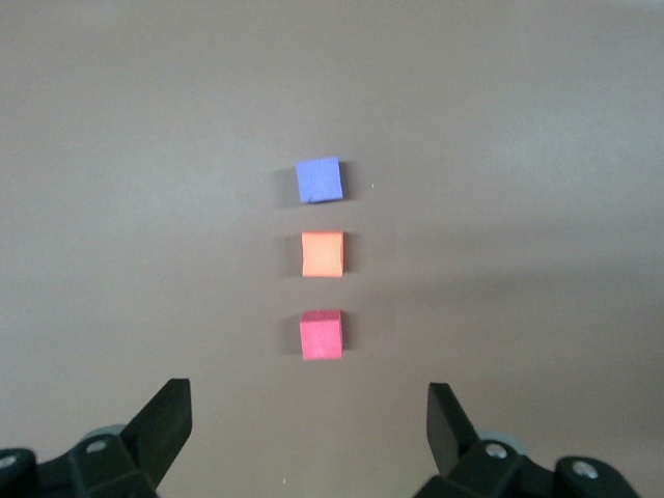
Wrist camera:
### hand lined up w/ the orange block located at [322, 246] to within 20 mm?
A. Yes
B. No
B. No

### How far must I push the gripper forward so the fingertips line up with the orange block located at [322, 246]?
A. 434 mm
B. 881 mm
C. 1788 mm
A. 434 mm

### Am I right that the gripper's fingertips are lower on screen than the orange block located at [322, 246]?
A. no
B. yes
B. yes

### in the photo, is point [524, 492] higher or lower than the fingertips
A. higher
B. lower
B. lower

